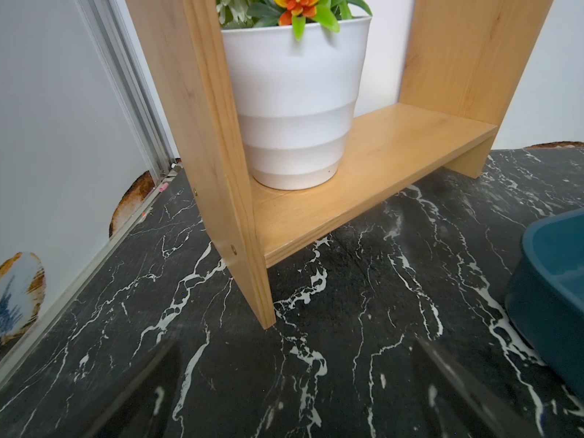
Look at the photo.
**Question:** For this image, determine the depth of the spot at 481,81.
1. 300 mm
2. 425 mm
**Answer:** 1. 300 mm

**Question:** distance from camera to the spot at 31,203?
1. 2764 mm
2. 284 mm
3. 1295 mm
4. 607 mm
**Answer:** 2. 284 mm

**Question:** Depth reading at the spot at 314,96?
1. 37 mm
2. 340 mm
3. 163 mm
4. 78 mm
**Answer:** 3. 163 mm

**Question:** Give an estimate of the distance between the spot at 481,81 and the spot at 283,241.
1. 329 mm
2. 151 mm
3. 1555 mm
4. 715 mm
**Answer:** 1. 329 mm

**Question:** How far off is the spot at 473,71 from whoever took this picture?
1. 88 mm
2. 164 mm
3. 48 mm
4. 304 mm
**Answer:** 4. 304 mm

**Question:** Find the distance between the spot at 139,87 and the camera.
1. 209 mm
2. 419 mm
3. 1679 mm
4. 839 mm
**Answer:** 2. 419 mm

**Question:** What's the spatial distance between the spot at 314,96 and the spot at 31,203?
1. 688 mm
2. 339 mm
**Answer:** 2. 339 mm

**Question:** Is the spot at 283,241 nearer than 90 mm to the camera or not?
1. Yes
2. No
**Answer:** 2. No

